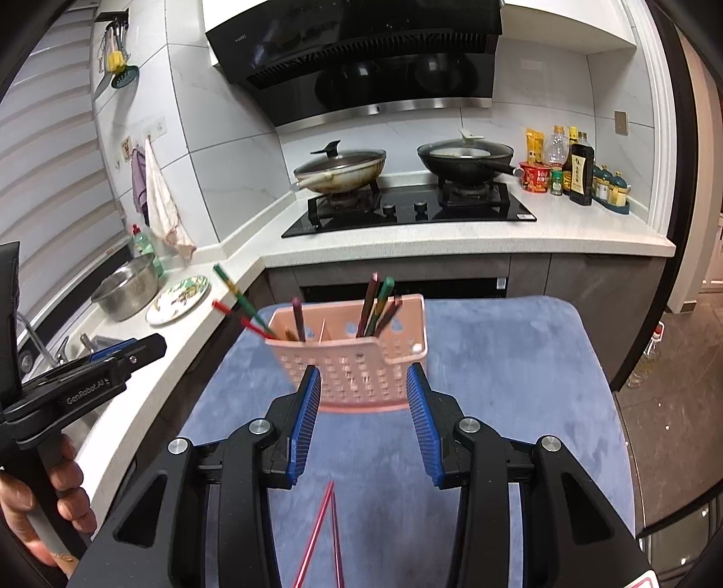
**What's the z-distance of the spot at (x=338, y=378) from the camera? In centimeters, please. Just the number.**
33.3

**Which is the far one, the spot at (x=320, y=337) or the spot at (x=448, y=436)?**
spot at (x=320, y=337)

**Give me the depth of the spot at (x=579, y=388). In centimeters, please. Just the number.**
31.2

